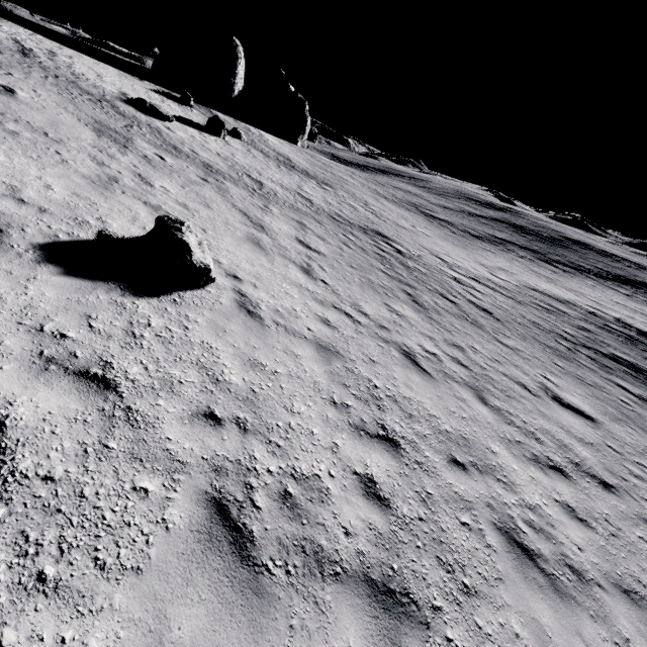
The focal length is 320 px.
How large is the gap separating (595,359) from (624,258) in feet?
164

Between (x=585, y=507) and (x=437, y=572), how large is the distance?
13.7 ft

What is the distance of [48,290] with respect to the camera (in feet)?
15.1

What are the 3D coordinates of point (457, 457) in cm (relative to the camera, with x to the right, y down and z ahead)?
(234, 234, 565)

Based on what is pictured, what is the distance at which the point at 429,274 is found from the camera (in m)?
16.5

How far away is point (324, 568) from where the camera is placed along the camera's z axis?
328 centimetres

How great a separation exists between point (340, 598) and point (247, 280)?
6146mm

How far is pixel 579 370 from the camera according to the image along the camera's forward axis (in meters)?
12.6

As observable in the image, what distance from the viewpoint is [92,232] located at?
633 centimetres

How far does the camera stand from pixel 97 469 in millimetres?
3082

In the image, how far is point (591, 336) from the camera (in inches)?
693

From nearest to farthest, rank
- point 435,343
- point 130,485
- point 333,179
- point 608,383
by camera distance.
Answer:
point 130,485 → point 435,343 → point 608,383 → point 333,179

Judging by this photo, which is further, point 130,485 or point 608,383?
point 608,383

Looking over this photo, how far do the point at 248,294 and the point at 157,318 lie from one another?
89.3 inches

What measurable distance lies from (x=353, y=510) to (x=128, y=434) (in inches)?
108

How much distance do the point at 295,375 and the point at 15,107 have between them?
12.1m

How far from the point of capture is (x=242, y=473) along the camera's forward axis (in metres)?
3.70

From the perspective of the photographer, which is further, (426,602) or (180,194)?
(180,194)

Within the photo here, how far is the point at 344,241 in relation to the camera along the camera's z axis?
15180 millimetres

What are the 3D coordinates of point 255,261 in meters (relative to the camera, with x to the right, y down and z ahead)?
(-1.85, -1.68, 8.77)

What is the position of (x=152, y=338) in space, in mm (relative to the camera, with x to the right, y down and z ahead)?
(-2524, 216, 4766)

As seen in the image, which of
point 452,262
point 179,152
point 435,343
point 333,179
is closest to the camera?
point 435,343

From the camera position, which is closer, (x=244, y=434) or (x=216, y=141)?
(x=244, y=434)
